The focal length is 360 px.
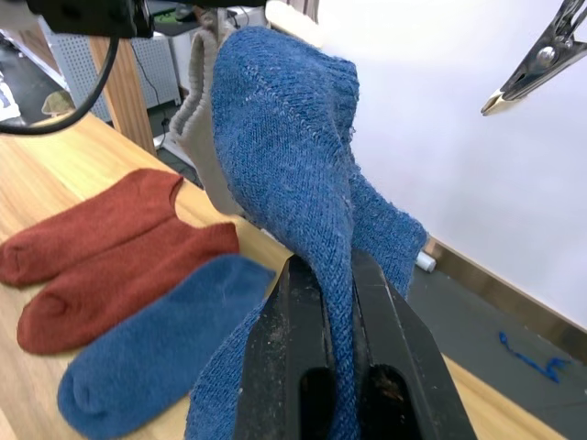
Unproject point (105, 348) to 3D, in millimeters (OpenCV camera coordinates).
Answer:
(-144, 100, 269)

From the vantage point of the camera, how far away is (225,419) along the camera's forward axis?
82 millimetres

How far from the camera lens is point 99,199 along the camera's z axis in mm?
392

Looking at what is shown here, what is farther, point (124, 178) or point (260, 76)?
point (124, 178)

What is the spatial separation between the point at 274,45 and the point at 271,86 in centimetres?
2.1

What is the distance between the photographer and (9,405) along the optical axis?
0.831 feet

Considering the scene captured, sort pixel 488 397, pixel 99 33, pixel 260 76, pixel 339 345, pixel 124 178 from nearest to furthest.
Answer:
pixel 339 345, pixel 260 76, pixel 99 33, pixel 488 397, pixel 124 178

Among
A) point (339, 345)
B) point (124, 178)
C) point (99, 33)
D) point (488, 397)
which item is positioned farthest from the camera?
point (124, 178)

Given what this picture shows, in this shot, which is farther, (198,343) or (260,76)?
(198,343)

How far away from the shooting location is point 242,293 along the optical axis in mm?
319

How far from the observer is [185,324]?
11.62 inches

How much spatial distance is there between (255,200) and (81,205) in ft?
1.194

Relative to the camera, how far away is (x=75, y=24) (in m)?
0.139

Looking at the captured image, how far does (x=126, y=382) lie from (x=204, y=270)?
10.7 centimetres

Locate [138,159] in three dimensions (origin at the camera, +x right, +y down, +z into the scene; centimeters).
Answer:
(-20.3, -7.6, 46.1)

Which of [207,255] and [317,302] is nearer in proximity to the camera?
[317,302]

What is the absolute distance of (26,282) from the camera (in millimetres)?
315

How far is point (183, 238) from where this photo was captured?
35.4 cm

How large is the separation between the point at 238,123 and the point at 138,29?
0.088m

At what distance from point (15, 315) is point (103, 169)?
0.659 feet

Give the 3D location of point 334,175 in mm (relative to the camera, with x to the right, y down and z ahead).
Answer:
(10, -11, 92)

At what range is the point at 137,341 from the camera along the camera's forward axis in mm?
279

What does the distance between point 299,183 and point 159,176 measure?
37.2 cm
